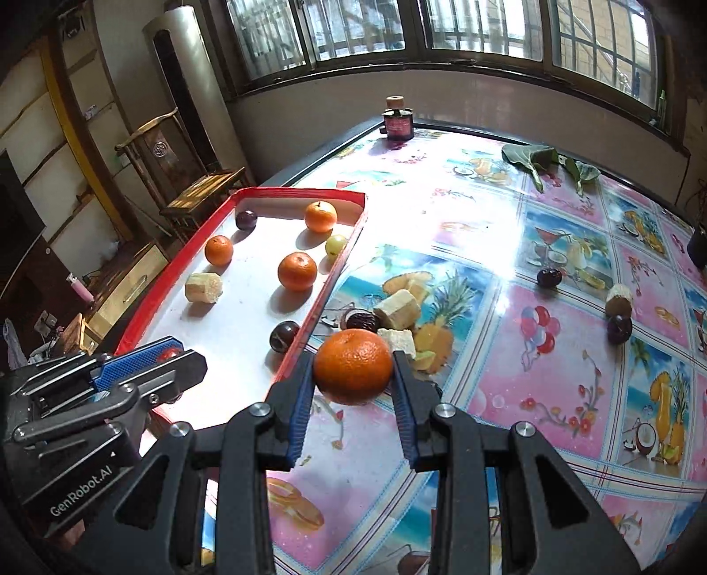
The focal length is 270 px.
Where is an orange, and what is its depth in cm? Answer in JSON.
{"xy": [352, 368], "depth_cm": 10.5}
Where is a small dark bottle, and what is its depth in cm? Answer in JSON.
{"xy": [398, 116], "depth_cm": 43.9}
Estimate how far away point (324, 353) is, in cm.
11.2
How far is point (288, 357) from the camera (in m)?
0.18
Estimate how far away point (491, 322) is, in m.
0.20
